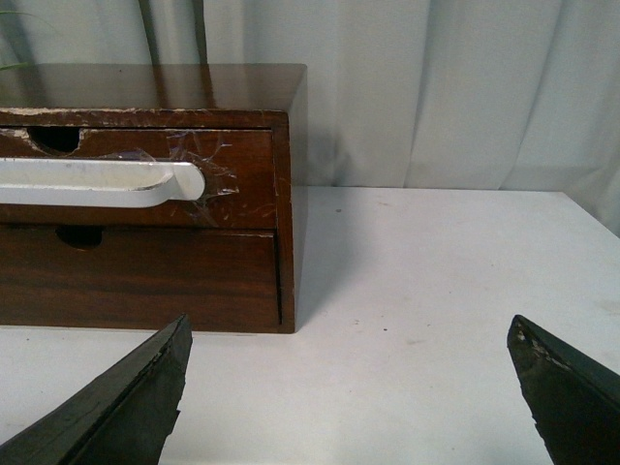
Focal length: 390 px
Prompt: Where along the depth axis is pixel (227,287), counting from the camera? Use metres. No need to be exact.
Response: 0.34

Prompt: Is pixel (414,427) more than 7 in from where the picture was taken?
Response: Yes

